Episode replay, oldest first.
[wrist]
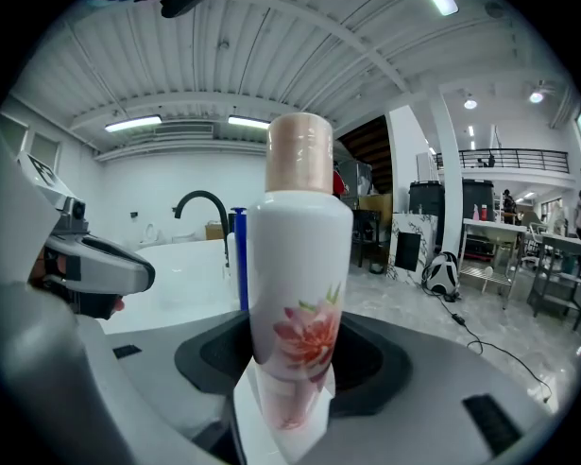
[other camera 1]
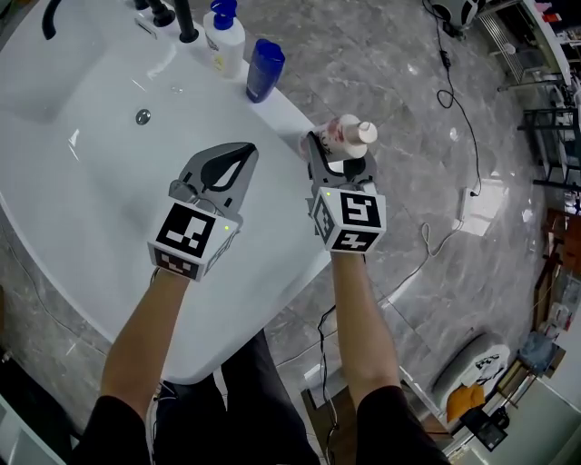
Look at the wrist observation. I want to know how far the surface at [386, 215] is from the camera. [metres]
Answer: 2.06
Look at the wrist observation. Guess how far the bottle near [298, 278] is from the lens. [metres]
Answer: 0.05
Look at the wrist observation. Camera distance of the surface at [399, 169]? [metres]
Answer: 1.95
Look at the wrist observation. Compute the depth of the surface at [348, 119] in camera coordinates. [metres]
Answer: 2.30
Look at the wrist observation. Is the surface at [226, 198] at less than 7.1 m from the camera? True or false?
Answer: true
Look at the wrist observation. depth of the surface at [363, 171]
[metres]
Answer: 2.73
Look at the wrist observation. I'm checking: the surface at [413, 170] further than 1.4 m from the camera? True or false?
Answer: true
